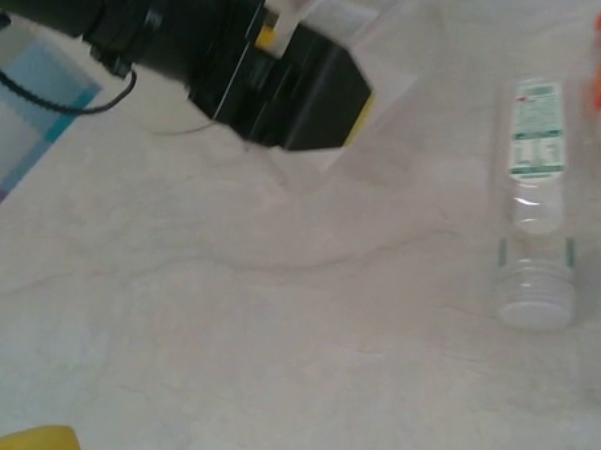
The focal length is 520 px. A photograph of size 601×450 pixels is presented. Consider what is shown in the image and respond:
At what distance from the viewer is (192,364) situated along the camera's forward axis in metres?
0.387

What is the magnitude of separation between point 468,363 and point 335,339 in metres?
0.090

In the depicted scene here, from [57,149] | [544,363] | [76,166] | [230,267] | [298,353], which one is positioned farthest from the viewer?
[57,149]

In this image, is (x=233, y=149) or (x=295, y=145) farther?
(x=233, y=149)

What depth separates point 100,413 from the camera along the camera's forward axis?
395mm

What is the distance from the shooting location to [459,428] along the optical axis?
28.6 cm

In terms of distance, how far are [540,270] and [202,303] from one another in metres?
0.254

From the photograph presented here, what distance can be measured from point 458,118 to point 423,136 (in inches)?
1.22

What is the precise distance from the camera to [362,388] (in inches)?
12.72

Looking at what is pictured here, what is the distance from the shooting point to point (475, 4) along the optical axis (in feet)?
1.632

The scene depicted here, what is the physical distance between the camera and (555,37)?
0.431 metres

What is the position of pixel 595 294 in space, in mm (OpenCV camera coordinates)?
(175, 41, 298)

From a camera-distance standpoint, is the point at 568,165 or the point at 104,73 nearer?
the point at 568,165

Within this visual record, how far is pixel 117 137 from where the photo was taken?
2.016ft

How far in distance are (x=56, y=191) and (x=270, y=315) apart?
345 millimetres

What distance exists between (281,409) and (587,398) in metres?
0.183

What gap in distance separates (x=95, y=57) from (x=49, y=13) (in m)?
0.034

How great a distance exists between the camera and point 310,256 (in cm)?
40.1

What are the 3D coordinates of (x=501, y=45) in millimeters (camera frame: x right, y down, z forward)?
(175, -156, 450)

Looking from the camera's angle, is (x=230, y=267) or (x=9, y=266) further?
(x=9, y=266)

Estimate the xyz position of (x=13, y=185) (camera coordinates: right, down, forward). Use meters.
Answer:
(-0.375, -0.051, 0.710)

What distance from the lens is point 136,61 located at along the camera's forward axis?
10.09 inches

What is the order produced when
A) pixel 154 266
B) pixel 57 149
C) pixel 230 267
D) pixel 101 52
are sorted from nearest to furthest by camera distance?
pixel 101 52
pixel 230 267
pixel 154 266
pixel 57 149
